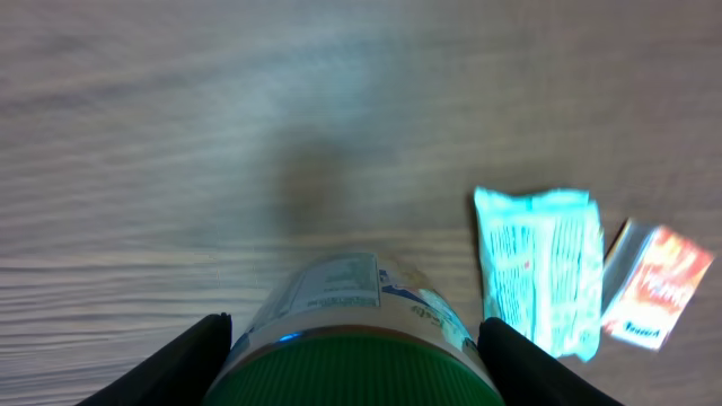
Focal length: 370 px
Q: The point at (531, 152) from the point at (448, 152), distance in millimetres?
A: 58 mm
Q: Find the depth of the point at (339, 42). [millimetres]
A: 216 mm
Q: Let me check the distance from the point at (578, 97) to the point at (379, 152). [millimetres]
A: 138 mm
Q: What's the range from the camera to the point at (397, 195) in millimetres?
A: 233 mm
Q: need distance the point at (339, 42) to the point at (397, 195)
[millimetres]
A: 99 mm
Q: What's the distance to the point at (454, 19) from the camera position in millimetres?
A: 223 mm
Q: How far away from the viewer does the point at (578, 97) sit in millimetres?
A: 240 mm
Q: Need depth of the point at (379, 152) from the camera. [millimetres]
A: 228 mm
